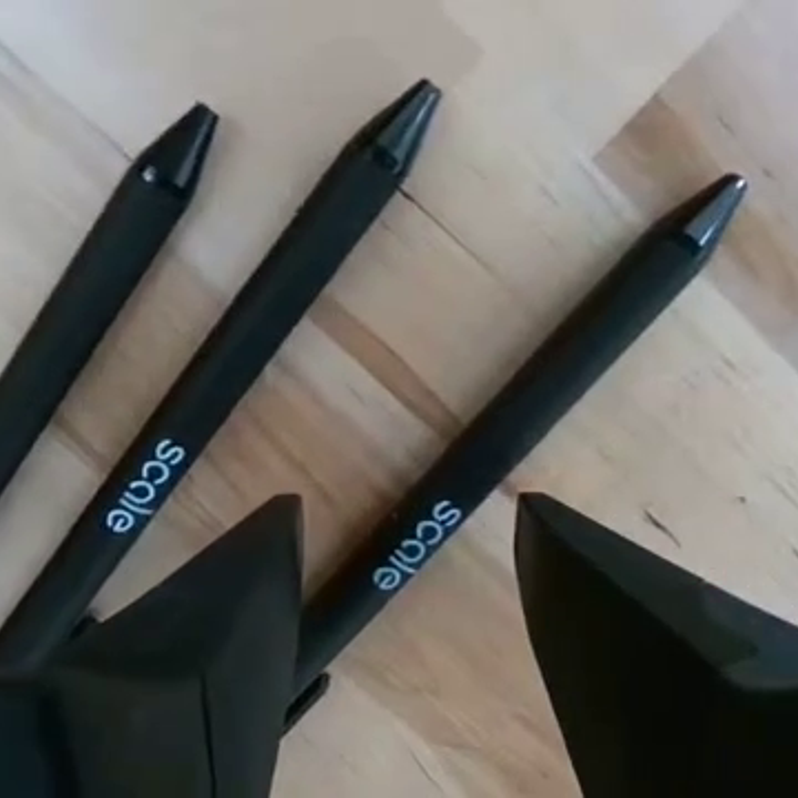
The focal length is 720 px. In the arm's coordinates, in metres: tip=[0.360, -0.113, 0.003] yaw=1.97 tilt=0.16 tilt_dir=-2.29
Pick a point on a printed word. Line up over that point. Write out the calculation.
Printed word: at (417, 546)
Going straight down, the gripper lands at: (416, 500)
Offset right in the image ≈ 0.000 m
Offset up in the image ≈ -0.008 m
Image right, in the arm's axes = (cos(yaw), sin(yaw)) = (cos(1.97), sin(1.97)) = (-0.389, 0.921)
Image up, in the arm's axes = (-sin(yaw), cos(yaw)) = (-0.921, -0.389)
Move = offset right · image right + offset up · image up = 0.000 · (-0.389, 0.921) + (-0.008) · (-0.921, -0.389) = (0.007, 0.003) m
New position = tip + move = (0.360, -0.113) + (0.007, 0.003) = (0.367, -0.110) m
Distance to move = √(0.007² + 0.003²) = 0.008 m
Lined up to begin with (within 0.02 m)? 0.008 < 0.02, so yes
